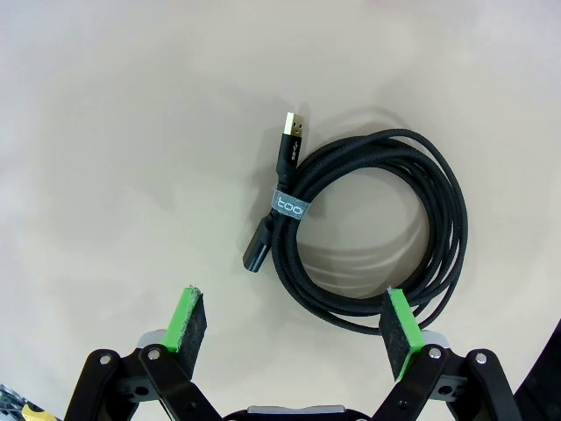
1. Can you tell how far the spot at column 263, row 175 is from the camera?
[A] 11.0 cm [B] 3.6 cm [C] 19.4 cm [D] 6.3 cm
C
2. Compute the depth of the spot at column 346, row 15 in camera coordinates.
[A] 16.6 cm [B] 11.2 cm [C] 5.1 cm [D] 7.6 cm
A
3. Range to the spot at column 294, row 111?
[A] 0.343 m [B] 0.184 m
B
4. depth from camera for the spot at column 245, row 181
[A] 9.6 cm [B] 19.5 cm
B
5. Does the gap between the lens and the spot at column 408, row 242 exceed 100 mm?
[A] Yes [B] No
A
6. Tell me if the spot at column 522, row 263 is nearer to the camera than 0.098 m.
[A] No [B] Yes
A
